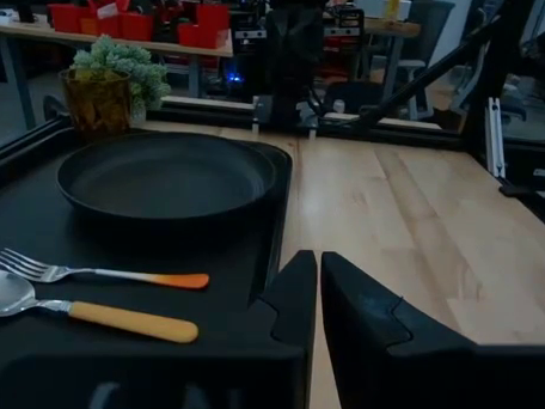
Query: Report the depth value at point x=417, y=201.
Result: 20.7 inches
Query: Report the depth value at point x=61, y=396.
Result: 1.4 inches
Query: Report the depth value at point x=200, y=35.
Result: 82.2 inches
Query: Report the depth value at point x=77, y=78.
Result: 22.8 inches
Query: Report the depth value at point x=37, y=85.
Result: 141.7 inches
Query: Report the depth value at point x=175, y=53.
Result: 82.8 inches
